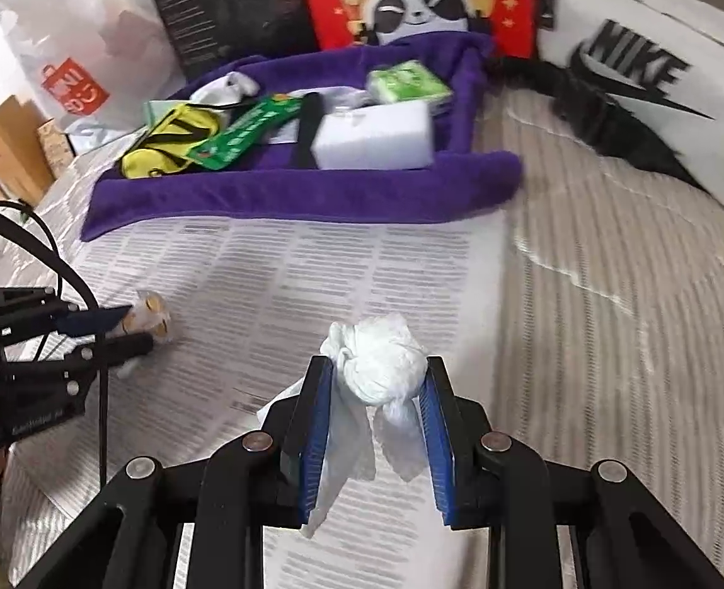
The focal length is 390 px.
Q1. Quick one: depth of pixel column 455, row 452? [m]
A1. 0.075 metres.

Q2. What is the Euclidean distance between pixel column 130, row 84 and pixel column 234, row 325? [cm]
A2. 41.1 centimetres.

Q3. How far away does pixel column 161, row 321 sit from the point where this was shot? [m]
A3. 0.222 metres.

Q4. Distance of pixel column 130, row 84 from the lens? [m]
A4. 0.393 metres.

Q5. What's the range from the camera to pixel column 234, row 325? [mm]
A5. 225 millimetres.

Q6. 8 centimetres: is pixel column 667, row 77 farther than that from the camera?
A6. Yes.

